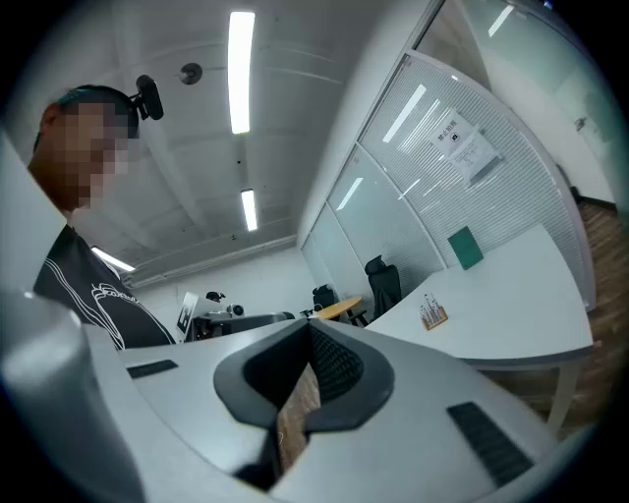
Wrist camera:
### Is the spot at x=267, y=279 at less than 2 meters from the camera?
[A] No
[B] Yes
A

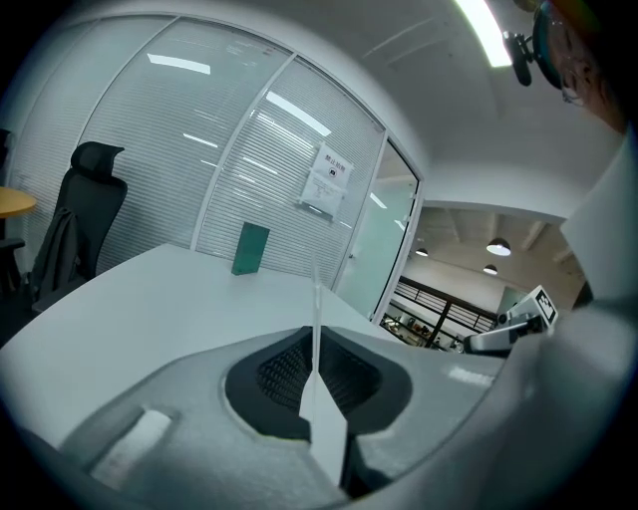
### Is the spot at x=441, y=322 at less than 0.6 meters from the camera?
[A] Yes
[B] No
B

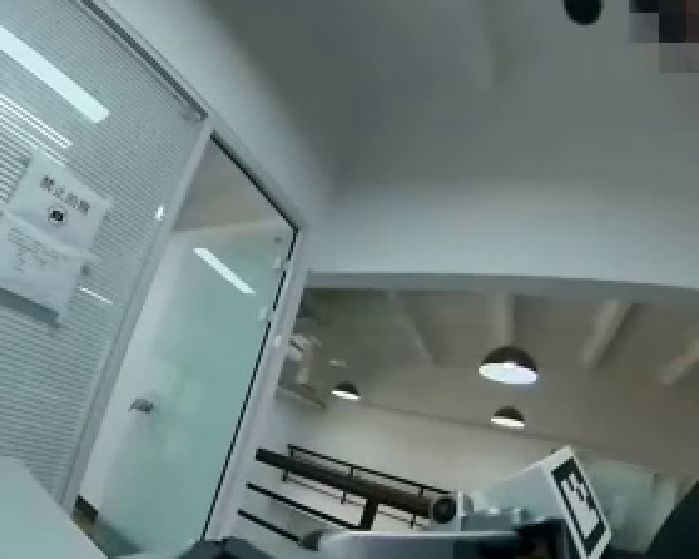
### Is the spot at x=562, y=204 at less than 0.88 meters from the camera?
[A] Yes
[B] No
B

